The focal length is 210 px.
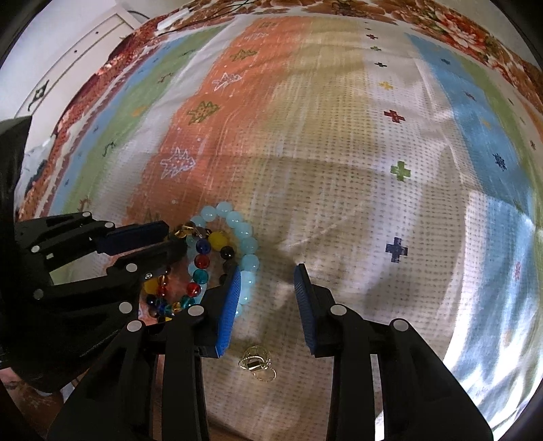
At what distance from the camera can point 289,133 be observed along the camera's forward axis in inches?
6.21

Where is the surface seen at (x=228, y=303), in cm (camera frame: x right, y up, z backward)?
(-1.9, -3.6, -8.7)

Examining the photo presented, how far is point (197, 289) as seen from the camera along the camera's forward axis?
12.1 centimetres

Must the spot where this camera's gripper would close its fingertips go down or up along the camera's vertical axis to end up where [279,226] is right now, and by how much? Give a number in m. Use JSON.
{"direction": "up", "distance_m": 0.034}

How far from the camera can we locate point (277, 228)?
13.5 cm

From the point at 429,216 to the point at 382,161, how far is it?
2.07 inches

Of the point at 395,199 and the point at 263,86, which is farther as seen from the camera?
the point at 263,86

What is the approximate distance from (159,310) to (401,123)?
248mm

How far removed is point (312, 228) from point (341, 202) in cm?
2.6

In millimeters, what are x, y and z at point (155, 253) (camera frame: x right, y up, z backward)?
(-72, -19, -115)

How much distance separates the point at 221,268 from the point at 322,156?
106 mm

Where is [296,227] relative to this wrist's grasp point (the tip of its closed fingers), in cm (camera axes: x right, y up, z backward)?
(1.5, 3.3, -0.3)

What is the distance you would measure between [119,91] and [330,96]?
0.448 metres

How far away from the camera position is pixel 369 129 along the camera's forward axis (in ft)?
0.473

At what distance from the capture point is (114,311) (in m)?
0.070

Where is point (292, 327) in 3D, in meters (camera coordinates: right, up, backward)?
(0.013, -0.063, -0.113)

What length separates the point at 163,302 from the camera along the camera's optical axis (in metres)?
0.132

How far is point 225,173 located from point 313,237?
0.278ft

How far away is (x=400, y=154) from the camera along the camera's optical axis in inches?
5.16

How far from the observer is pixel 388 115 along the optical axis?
14.5 centimetres

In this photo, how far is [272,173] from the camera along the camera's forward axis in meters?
0.149

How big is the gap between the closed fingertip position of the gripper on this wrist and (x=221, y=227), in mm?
51

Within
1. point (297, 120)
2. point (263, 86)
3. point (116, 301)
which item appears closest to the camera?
point (116, 301)

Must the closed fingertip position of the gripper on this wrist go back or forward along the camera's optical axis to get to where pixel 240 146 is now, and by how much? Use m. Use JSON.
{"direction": "forward", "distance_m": 0.036}

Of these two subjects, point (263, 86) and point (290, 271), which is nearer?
point (290, 271)

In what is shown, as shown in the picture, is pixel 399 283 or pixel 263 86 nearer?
pixel 399 283

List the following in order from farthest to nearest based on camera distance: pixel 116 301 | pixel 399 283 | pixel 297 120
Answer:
pixel 297 120
pixel 399 283
pixel 116 301
